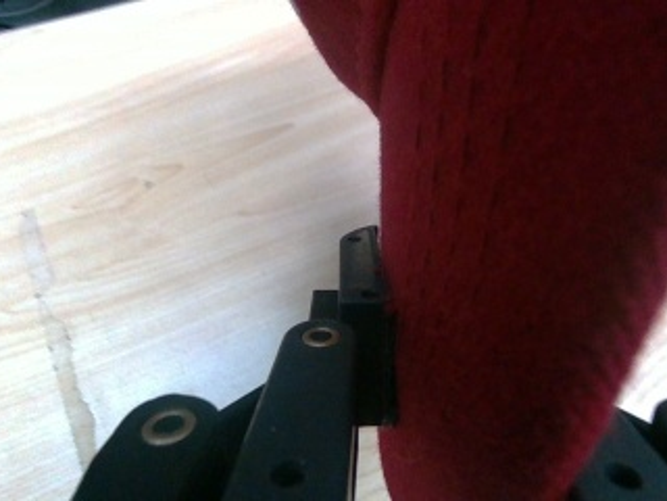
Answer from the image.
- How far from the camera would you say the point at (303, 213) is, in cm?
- ~24.6 centimetres
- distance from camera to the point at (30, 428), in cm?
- ~18.5 centimetres
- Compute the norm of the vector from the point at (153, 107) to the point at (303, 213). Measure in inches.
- ~5.2 inches
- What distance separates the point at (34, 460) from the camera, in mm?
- ~179 millimetres
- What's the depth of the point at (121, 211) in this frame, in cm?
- ~24.7 centimetres
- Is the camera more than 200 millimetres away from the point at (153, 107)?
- Yep
